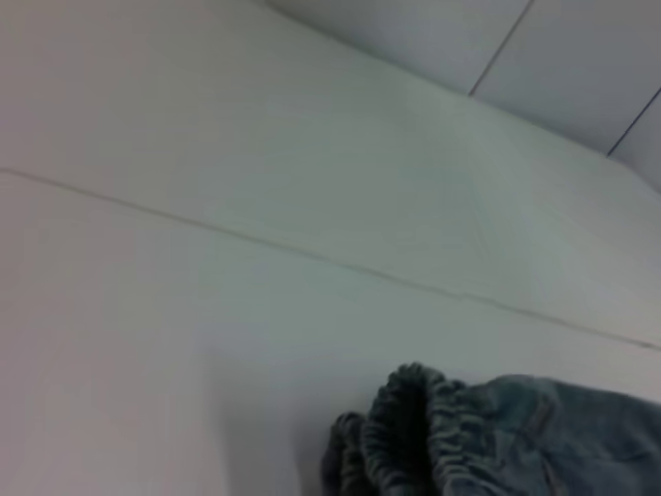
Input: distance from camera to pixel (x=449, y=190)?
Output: approx. 63.3 centimetres
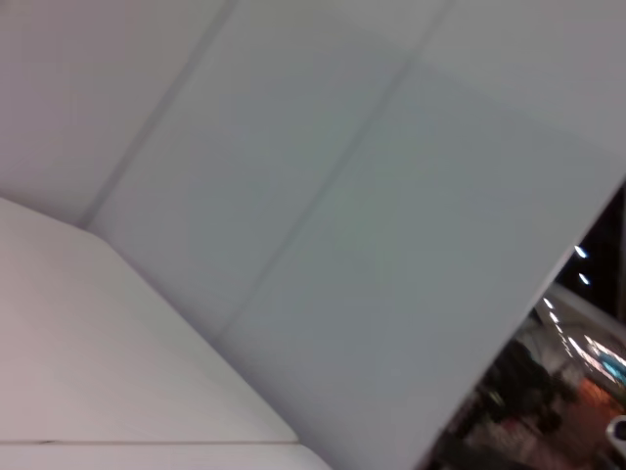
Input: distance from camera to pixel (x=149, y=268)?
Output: approx. 111.0 centimetres
